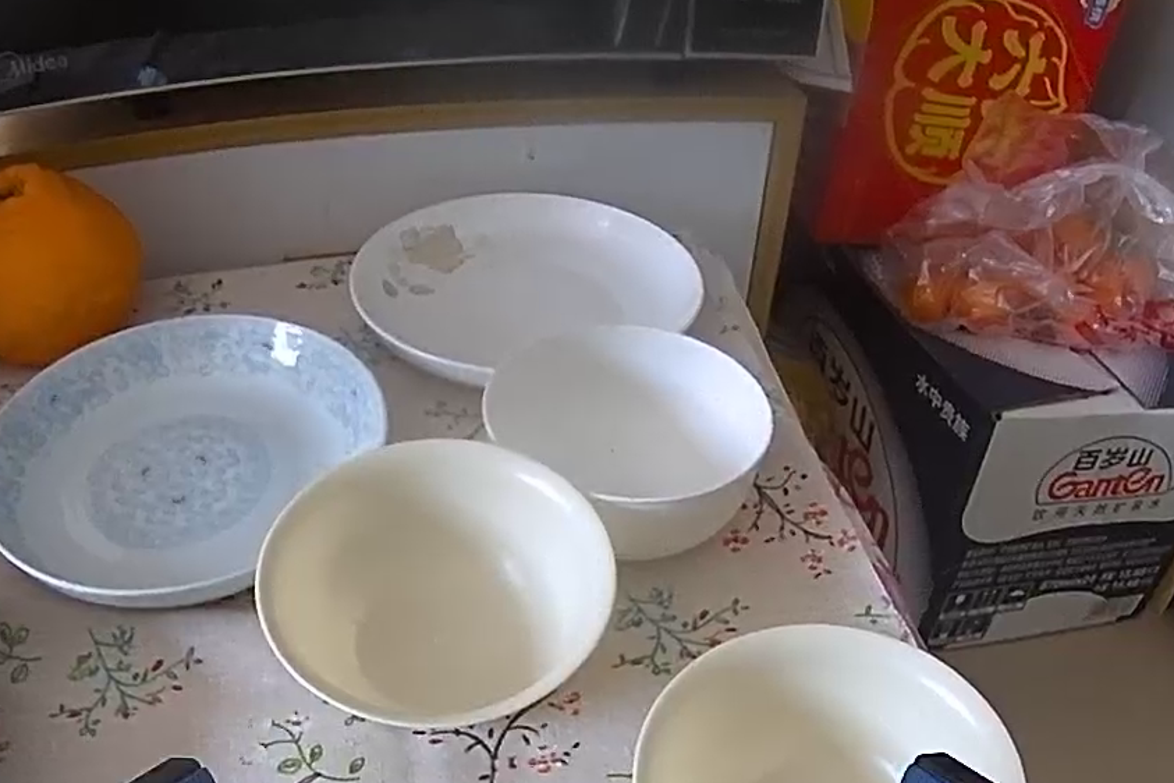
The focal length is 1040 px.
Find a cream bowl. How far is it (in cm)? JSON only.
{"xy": [436, 581], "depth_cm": 37.5}
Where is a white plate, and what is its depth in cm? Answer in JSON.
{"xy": [527, 283], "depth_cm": 54.4}
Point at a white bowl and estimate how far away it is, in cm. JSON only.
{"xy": [632, 427], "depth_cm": 44.4}
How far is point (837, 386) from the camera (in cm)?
81.9
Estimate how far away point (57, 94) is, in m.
0.43
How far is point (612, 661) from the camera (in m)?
0.36
